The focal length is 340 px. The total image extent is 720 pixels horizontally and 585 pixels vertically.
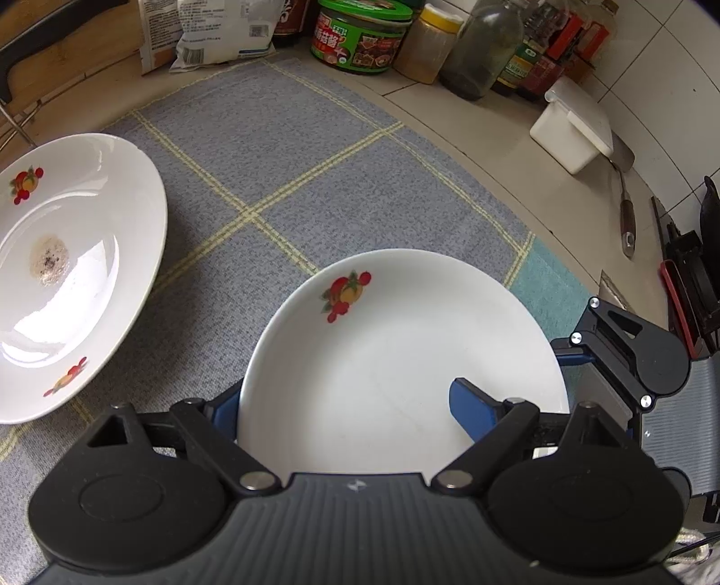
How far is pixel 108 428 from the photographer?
7.3cm

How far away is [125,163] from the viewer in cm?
15.1

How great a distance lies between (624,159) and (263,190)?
677 millimetres

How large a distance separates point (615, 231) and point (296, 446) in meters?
0.46

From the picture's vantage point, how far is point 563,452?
60 millimetres

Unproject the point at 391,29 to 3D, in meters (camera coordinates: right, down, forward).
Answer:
(0.035, -0.272, 0.251)

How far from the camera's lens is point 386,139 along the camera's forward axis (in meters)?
0.26

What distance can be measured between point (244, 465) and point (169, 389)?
0.329ft

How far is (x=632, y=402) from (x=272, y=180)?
0.855ft

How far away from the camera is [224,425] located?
0.10 meters

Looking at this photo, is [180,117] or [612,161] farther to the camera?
[612,161]

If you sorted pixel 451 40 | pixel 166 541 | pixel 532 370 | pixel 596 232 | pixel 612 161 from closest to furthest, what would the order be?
pixel 166 541
pixel 532 370
pixel 451 40
pixel 596 232
pixel 612 161

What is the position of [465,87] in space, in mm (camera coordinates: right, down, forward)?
(133, -262, 333)

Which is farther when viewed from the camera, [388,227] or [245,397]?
[388,227]

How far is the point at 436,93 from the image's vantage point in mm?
331

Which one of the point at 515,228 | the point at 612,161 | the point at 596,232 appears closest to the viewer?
the point at 515,228

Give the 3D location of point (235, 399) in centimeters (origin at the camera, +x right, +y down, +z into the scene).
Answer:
(-4.5, 3.6, 11.5)

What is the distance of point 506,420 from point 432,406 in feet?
0.28

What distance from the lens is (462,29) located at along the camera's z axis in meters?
0.28

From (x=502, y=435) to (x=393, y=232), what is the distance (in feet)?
0.54

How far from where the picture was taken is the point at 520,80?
0.37 m

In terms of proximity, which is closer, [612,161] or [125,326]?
[125,326]

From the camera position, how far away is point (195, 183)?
0.19 metres
